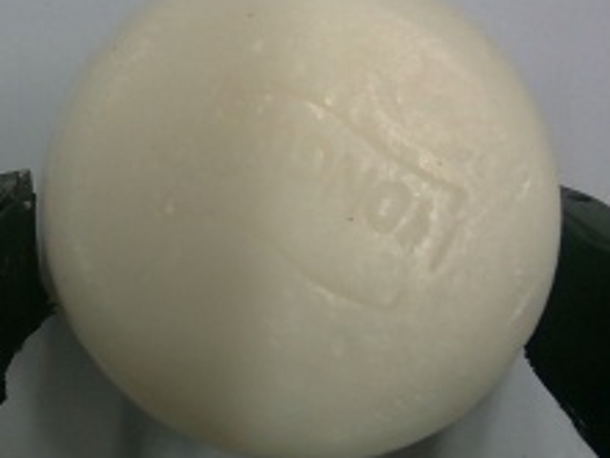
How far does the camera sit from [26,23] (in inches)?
4.29

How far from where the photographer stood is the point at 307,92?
7.4 centimetres

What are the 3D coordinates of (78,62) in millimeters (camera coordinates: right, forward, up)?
(-44, 110, 33)

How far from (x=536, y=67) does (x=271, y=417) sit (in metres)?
0.087

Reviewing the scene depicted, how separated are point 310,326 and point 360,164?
21mm

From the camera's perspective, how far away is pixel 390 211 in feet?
0.247

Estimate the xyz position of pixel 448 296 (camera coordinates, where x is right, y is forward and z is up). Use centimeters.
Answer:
(1.7, 7.7, -0.8)

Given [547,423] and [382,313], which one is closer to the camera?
[382,313]

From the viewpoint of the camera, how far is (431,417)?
3.07 inches

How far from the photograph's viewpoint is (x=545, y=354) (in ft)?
0.285

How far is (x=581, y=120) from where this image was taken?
12.3 cm

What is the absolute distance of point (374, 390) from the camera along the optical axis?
0.246ft

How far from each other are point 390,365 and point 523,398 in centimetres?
5.5

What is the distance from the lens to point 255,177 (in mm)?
73

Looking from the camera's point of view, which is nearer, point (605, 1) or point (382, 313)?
point (382, 313)

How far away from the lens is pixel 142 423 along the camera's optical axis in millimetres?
109

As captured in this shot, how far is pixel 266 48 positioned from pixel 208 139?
0.045 ft

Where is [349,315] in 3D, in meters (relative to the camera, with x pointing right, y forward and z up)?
(0.005, 0.074, -0.010)

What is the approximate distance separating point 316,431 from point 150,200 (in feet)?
0.113

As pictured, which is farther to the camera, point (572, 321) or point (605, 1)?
point (605, 1)
